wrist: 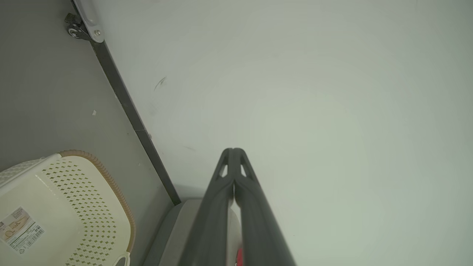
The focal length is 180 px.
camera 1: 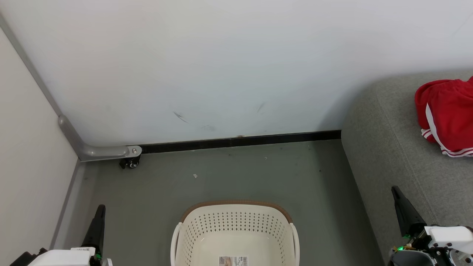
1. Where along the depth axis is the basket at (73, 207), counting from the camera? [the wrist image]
About 40.8 centimeters.
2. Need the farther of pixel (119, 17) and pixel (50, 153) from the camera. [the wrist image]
Pixel (119, 17).
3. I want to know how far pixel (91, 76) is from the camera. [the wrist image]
About 51.4 centimeters.
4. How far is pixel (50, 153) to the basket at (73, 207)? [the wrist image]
About 13.7 centimeters.
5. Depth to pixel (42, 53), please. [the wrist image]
About 38.7 centimeters.
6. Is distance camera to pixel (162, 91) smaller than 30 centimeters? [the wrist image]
No.
